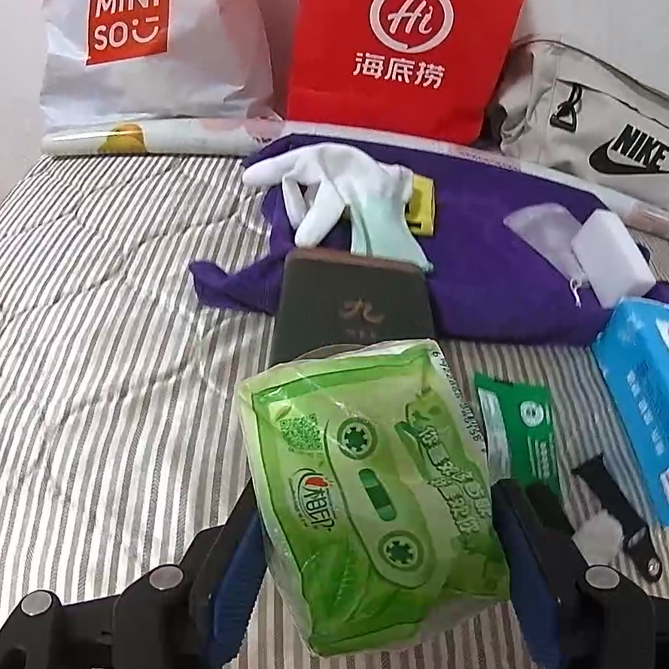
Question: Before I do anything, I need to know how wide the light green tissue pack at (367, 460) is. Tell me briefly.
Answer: Approximately 5.3 cm.

